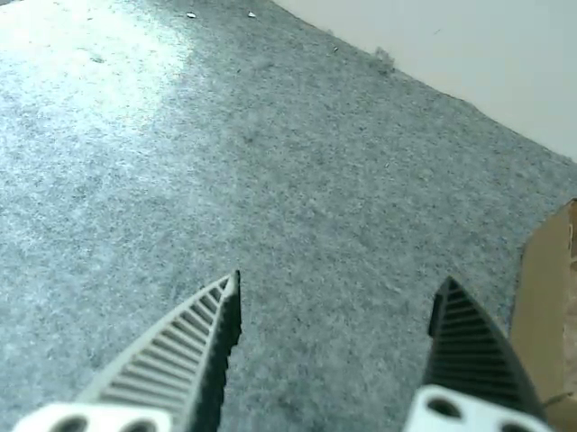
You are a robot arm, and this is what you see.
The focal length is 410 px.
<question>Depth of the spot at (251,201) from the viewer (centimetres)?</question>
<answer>27.9</answer>
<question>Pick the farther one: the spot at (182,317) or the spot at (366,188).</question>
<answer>spot at (366,188)</answer>
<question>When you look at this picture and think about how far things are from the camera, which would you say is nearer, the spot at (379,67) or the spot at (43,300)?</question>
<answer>spot at (43,300)</answer>
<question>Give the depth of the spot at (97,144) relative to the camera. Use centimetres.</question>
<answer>27.8</answer>
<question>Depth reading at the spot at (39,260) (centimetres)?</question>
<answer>21.6</answer>
